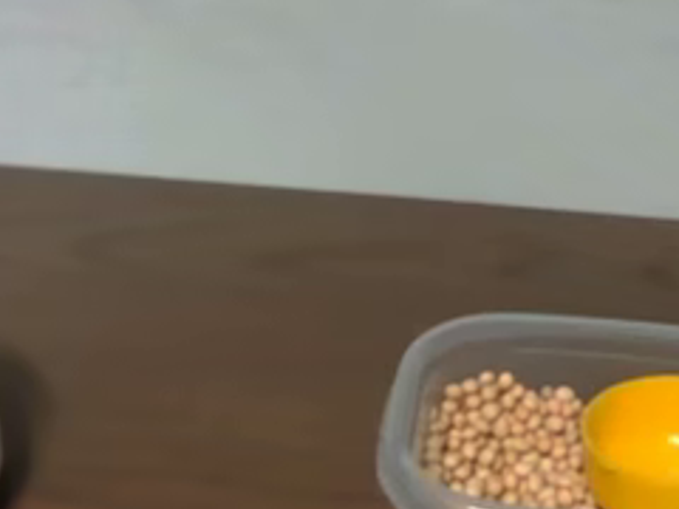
(1) Compute the depth of pixel (609,255) in camera coordinates. Report lengths in mm.
Solution: Approximately 547mm.
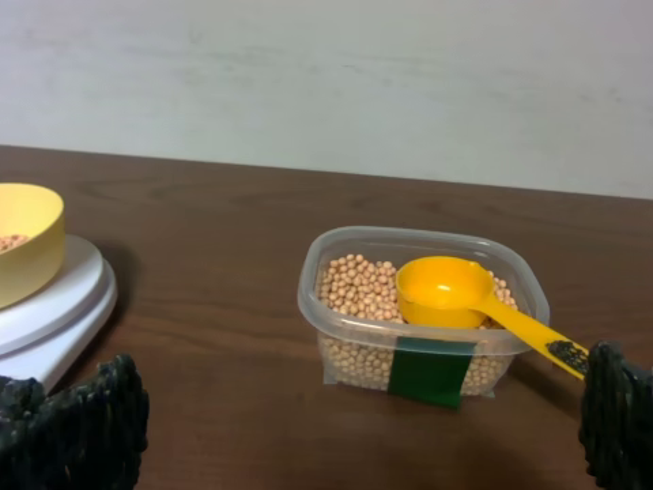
(2) Compute the depth of pixel (236,113) in camera coordinates. Report lengths in mm.
Solution: Approximately 584mm.
